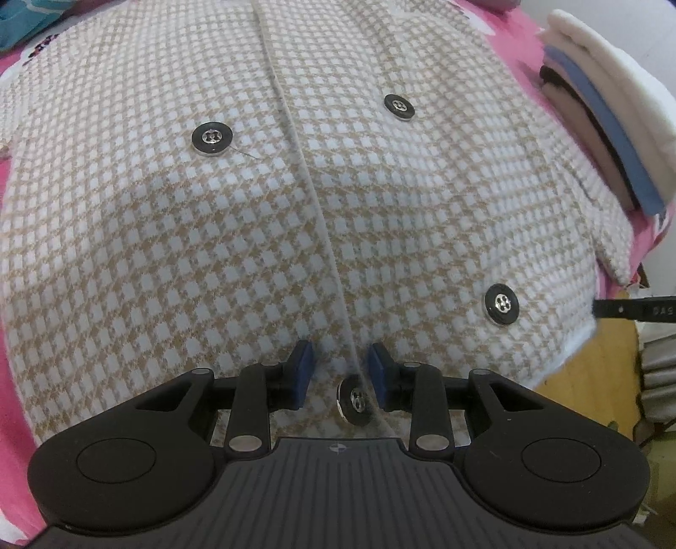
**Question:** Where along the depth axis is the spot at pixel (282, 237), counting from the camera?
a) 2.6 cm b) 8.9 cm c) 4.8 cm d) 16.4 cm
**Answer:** d

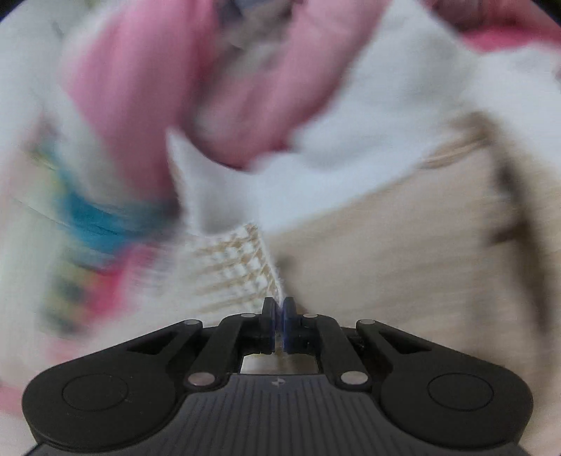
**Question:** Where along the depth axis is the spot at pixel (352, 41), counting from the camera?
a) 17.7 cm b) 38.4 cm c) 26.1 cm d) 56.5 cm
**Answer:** a

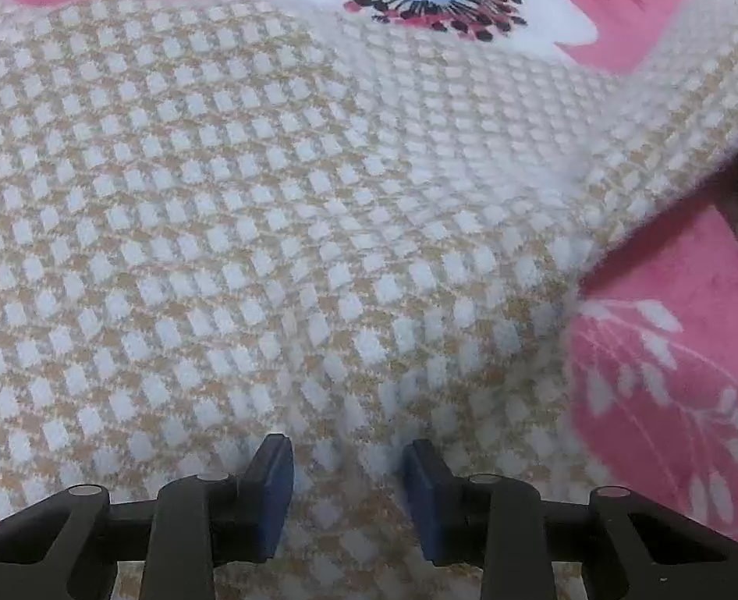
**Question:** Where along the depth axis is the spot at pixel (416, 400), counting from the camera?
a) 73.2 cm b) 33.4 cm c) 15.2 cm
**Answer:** c

